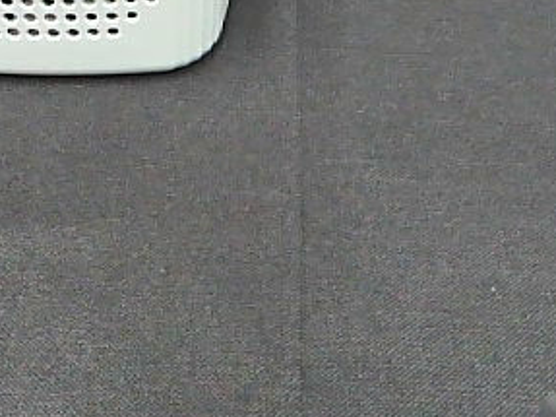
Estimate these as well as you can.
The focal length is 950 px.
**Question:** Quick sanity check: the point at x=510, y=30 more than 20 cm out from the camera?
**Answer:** yes

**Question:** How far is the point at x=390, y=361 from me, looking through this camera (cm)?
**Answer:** 35.1

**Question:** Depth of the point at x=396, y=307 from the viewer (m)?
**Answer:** 0.367

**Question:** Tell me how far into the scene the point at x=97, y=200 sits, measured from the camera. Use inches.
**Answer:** 15.4

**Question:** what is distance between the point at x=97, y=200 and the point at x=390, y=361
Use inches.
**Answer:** 5.3

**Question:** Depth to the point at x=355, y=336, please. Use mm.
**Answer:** 357

